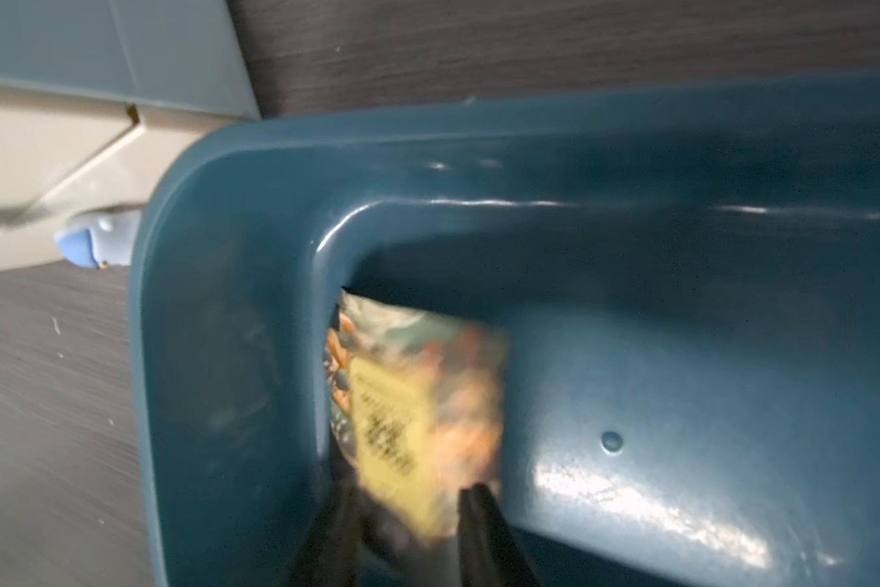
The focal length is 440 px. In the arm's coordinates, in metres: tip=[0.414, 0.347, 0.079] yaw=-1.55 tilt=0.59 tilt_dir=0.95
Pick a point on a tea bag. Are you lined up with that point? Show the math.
Tea bag: at (422, 399)
Going straight down, the gripper lands at: (465, 450)
Gap right in the image ≈ -0.011 m
Gap up in the image ≈ 0.012 m
Image right, in the arm's axes = (cos(yaw), sin(yaw)) = (cos(-1.55), sin(-1.55)) = (0.021, -1.000)
Image up, in the arm's axes = (-sin(yaw), cos(yaw)) = (1.000, 0.021)
Move = gap right × image right + gap up × image up = -0.011 × (0.021, -1.000) + 0.012 × (1.000, 0.021) = (0.012, 0.011) m
Target = tip + move = (0.414, 0.347) + (0.012, 0.011) = (0.426, 0.358) m
Distance to move = √(0.012² + 0.011²) = 0.016 m
Lined up (within 0.02 m)? 0.016 < 0.02, so yes
